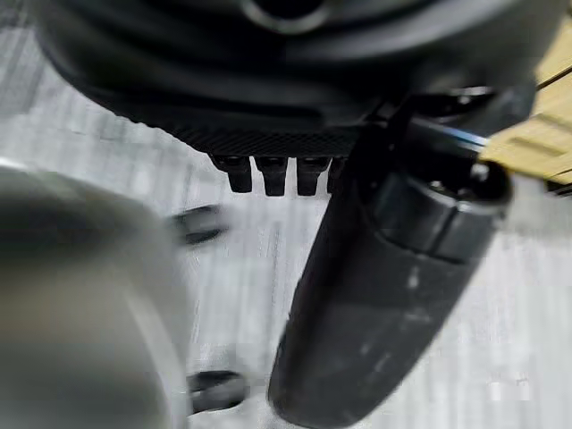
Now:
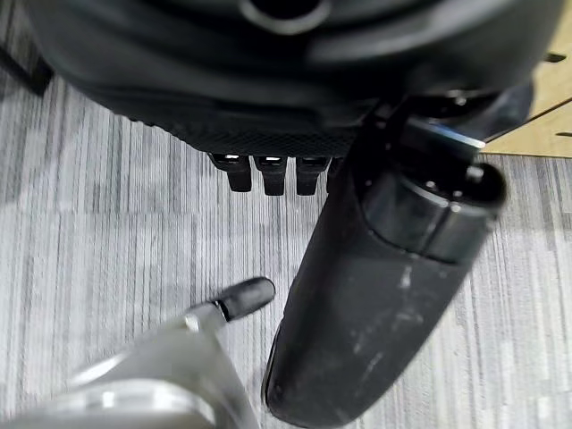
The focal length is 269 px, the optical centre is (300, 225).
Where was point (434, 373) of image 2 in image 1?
hidden
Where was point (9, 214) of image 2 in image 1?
[9, 119]
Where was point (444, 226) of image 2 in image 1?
on the gripper
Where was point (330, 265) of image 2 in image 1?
on the gripper
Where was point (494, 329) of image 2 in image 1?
hidden
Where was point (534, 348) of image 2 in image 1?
[475, 329]
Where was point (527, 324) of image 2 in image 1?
[471, 307]
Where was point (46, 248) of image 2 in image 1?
[38, 157]
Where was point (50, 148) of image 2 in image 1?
hidden
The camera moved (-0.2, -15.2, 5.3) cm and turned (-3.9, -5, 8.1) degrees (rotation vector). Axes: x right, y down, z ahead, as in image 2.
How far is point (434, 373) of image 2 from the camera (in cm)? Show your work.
Match in image 1: hidden, so can't triangulate
Depth ≈ 64.6 cm
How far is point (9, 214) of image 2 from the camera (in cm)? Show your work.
Match in image 1: (9, 119)
Lens distortion: too large to triangulate
Depth ≈ 53.0 cm
